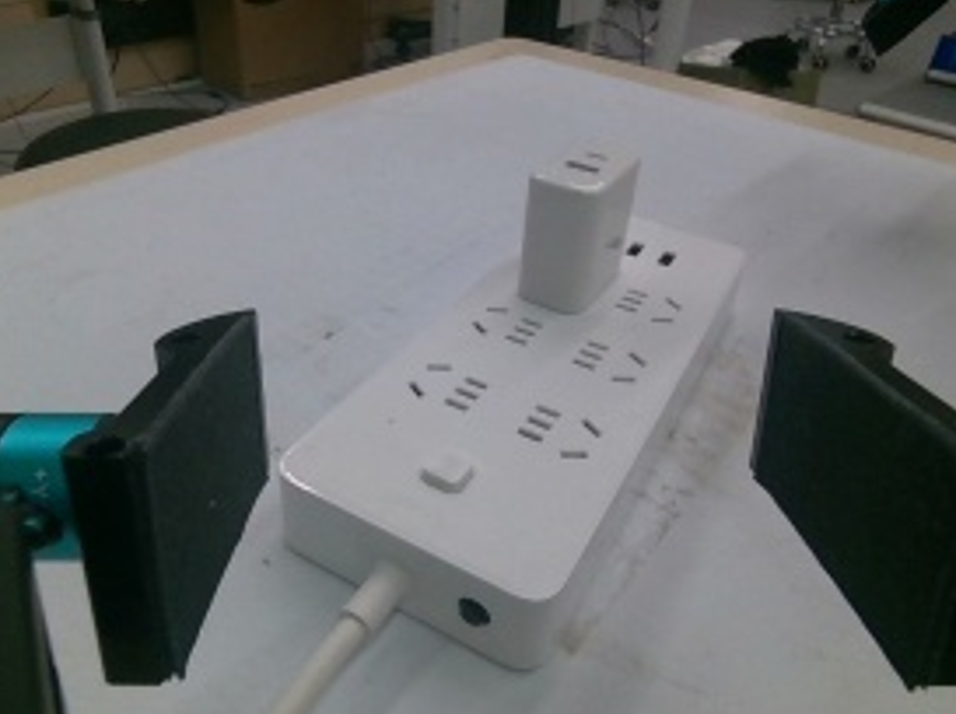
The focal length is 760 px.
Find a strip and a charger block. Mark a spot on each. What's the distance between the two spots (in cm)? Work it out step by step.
Strip: pixel (527, 442), depth ≈ 22.5 cm
Charger block: pixel (579, 229), depth ≈ 26.3 cm
Difference in the image plane ≈ 7.3 cm
Depth difference = 26.3 − 22.5 = 3.8 cm
Distance = √(difference in the image plane² + depth difference²) = √(7.3² + 3.8²) = 8.2 cm
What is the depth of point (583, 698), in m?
0.193
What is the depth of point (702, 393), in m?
0.295
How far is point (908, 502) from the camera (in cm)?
7.8
